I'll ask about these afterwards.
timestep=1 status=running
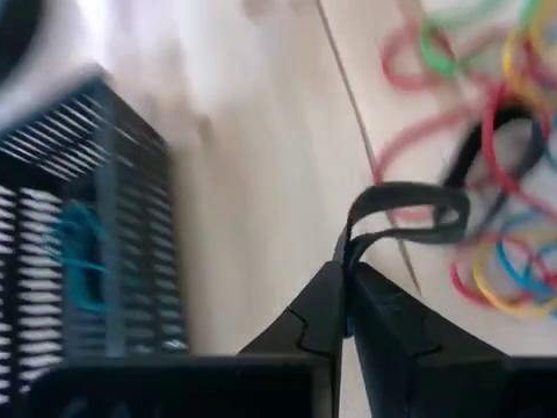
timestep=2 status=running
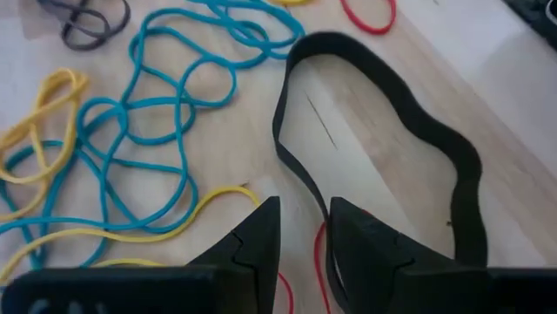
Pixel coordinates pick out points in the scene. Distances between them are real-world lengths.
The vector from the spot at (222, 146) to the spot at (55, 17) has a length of 0.125 meters.
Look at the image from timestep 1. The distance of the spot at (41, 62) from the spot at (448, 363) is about 0.351 meters.
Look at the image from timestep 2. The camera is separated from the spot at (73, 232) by 0.108 meters.
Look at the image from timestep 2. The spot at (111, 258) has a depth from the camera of 0.109 meters.
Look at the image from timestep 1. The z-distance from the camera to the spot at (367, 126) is 0.169 meters.
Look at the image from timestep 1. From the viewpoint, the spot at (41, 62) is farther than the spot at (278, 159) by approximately 0.114 meters.
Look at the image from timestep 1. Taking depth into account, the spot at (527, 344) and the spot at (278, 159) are 0.130 meters apart.
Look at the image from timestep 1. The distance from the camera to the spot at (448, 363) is 0.046 meters.
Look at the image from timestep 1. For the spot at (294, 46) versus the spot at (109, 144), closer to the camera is the spot at (109, 144).
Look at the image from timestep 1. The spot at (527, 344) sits 0.125 meters from the camera.
